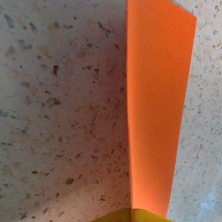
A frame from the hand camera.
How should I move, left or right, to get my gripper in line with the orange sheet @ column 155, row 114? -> Right.
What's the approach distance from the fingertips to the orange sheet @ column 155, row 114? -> Approx. 2.0 in.
